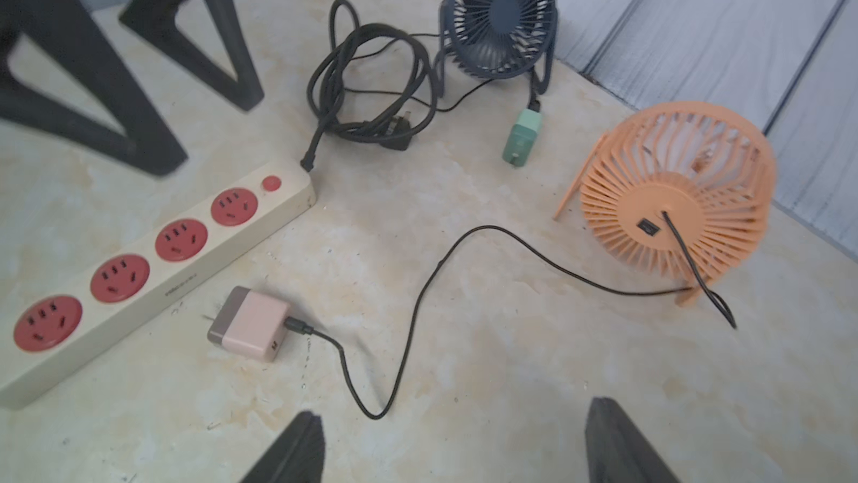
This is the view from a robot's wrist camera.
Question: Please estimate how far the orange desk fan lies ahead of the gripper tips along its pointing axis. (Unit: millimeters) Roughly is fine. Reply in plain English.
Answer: Looking down the gripper's axis, the fingertips are behind the orange desk fan by 178 millimetres.

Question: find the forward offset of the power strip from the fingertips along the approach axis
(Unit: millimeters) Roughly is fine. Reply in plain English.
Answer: The remaining forward travel before the fingers are even with the power strip is 161 millimetres.

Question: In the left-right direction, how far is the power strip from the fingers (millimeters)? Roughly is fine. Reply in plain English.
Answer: The sideways correction needed to align the end effector with the power strip is 222 millimetres left.

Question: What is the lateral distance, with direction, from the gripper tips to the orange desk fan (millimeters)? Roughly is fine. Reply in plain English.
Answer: To be in line with the orange desk fan, the fingertips should slide 171 millimetres right.

